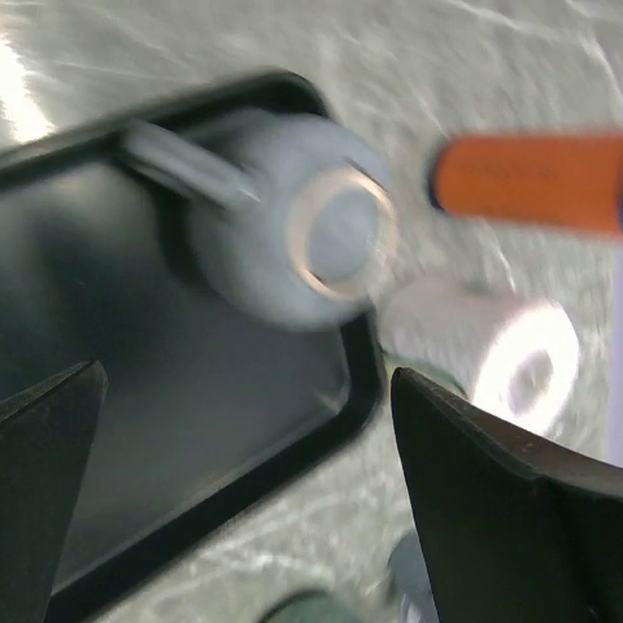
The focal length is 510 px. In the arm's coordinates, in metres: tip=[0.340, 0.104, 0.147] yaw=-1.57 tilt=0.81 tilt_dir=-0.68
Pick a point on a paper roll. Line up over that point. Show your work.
Paper roll: pixel (505, 349)
Where the gripper would land: (111, 286)
Offset right in the image: about 0.189 m
Offset up in the image: about -0.038 m
Image right, in the arm's axes = (cos(yaw), sin(yaw)) = (cos(-1.57), sin(-1.57)) = (0.001, -1.000)
Image up, in the arm's axes = (-sin(yaw), cos(yaw)) = (1.000, 0.001)
Move = offset right * image right + offset up * image up = 0.189 * (0.001, -1.000) + (-0.038) * (1.000, 0.001) = (-0.038, -0.189) m
Goal = tip + move = (0.340, 0.104) + (-0.038, -0.189) = (0.302, -0.085) m
Length of the move = sqrt((-0.038)^2 + (-0.189)^2) = 0.193 m
Already lined up (within 0.02 m)? 0.193 >= 0.02, so no
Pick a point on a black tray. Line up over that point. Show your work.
Black tray: pixel (9, 269)
Where the gripper would land: (111, 286)
Offset right in the image: about -0.046 m
Offset up in the image: about 0.013 m
Image right, in the arm's axes = (cos(yaw), sin(yaw)) = (cos(-1.57), sin(-1.57)) = (0.001, -1.000)
Image up, in the arm's axes = (-sin(yaw), cos(yaw)) = (1.000, 0.001)
Move = offset right * image right + offset up * image up = -0.046 * (0.001, -1.000) + 0.013 * (1.000, 0.001) = (0.013, 0.046) m
Goal = tip + move = (0.340, 0.104) + (0.013, 0.046) = (0.353, 0.150) m
Length of the move = sqrt(0.013^2 + 0.046^2) = 0.048 m
Already lined up (within 0.02 m)? 0.048 >= 0.02, so no
